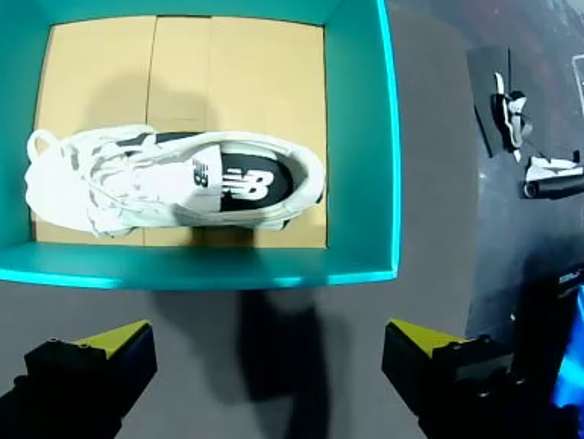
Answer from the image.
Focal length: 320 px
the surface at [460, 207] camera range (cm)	45.3
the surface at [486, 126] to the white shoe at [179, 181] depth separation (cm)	123.8
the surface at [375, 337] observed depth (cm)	41.9
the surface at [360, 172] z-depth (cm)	30.3
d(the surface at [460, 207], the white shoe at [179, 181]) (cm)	41.1
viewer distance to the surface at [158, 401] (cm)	33.6
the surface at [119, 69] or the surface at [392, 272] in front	surface at [392, 272]
